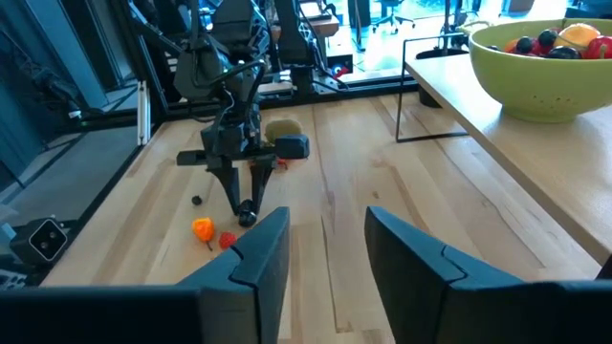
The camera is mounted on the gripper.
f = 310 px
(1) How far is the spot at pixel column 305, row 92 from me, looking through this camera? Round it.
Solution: About 76 cm
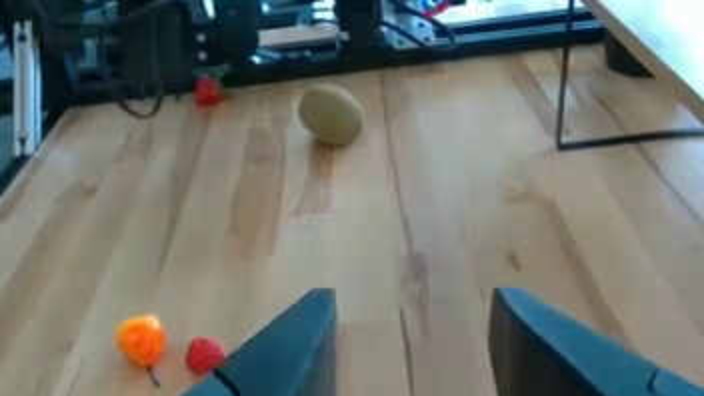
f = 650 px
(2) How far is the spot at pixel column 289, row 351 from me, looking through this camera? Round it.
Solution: About 8 cm
